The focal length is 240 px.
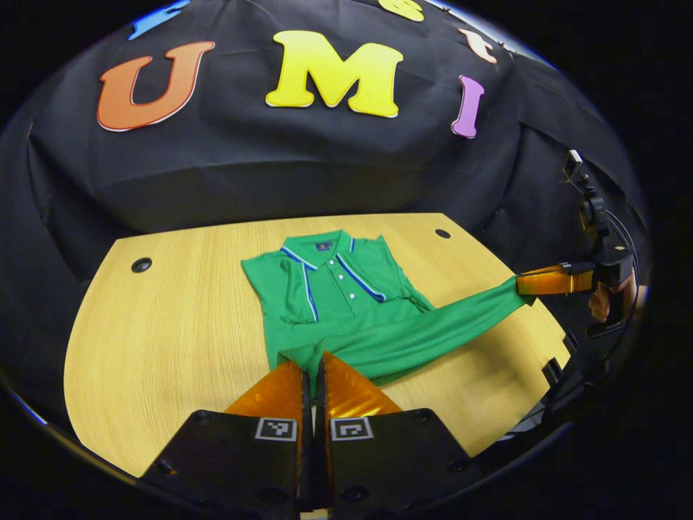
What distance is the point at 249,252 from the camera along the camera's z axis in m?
0.45

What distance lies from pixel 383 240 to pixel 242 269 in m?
0.33

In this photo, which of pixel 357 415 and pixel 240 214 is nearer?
pixel 357 415

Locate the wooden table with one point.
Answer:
(159, 347)

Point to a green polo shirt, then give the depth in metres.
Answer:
(333,289), 0.393 metres

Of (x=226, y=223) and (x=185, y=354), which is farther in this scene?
(x=226, y=223)

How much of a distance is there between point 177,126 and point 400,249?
0.61m

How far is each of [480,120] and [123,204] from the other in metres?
1.07

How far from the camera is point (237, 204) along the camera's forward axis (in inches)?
19.67

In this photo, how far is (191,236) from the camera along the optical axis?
455mm

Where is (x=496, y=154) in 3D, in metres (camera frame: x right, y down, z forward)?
(0.593, -0.450, 0.658)

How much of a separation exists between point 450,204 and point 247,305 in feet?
2.51

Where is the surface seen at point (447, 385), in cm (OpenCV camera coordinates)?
(15.1, 19.8, 26.1)

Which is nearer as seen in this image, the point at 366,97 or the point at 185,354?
the point at 185,354

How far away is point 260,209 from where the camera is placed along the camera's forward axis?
53.8 cm

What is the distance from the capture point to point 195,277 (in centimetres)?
35.5

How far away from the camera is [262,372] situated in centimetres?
24.6

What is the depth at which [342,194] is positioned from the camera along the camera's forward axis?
1.976 ft

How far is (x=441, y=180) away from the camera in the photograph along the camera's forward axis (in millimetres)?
678
